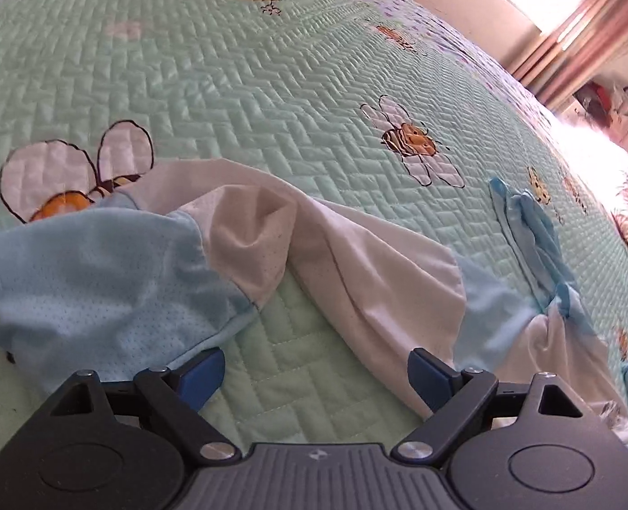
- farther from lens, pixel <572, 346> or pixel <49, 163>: pixel <572, 346>
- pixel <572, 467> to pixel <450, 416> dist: 3.4 cm
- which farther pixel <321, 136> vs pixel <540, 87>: pixel <540, 87>
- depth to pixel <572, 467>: 4.0 cm
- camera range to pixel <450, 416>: 7.0 cm
